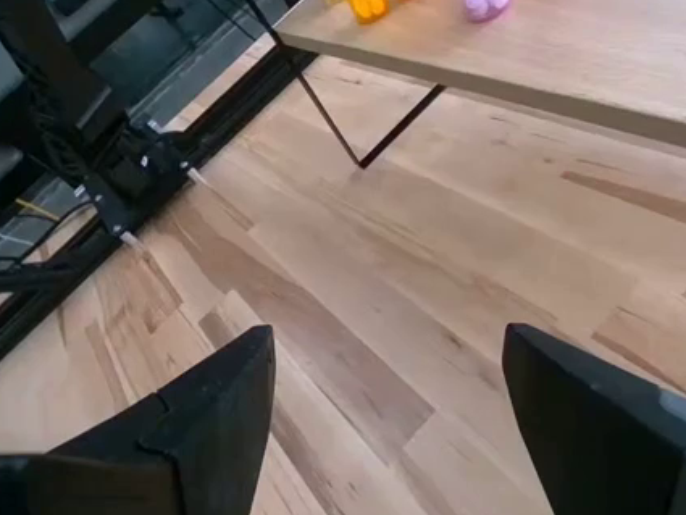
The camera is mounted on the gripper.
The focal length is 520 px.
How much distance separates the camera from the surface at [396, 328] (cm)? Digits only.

35.8

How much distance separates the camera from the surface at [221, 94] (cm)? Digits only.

68.8

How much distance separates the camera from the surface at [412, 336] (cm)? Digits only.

34.8

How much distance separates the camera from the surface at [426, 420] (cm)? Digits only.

30.9

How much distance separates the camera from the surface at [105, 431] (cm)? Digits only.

6.3

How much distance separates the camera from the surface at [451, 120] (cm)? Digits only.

46.2

